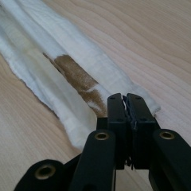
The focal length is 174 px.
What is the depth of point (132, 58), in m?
0.18
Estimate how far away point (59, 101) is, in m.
0.15
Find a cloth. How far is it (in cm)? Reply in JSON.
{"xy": [40, 52], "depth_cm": 18.4}
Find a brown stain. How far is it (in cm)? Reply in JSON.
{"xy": [73, 73], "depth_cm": 16.7}
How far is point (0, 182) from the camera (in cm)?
12.8
